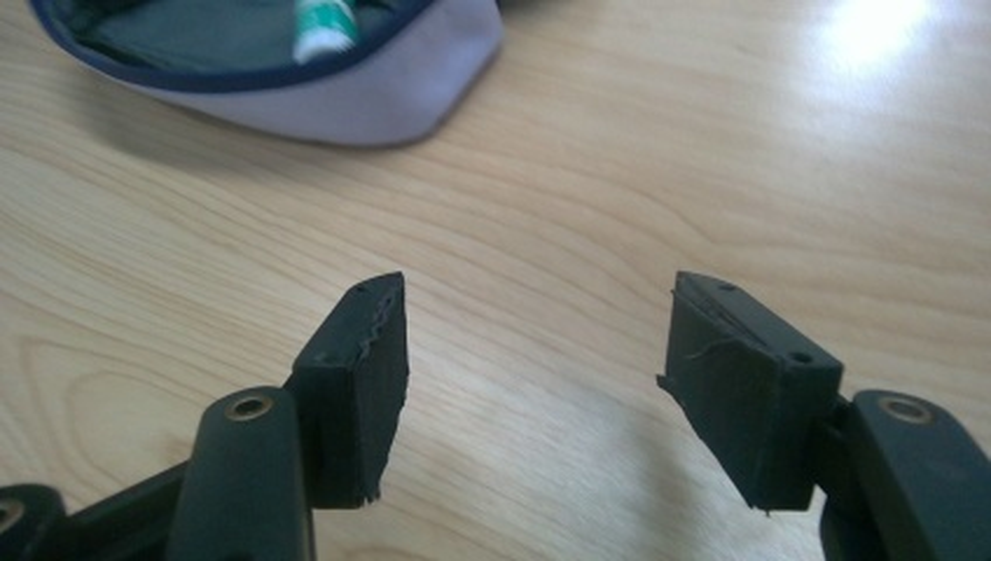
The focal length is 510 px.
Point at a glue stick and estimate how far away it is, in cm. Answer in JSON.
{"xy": [326, 24], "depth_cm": 19.1}
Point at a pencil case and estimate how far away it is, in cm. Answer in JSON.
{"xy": [195, 52], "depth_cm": 24.1}
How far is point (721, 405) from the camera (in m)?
0.08
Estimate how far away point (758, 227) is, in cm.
15.3
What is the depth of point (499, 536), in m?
0.11
